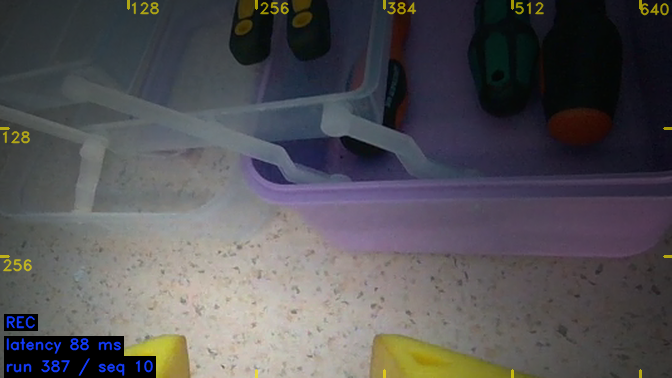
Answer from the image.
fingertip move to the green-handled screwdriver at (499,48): 9.9 centimetres right, 2.8 centimetres up, 15.2 centimetres forward
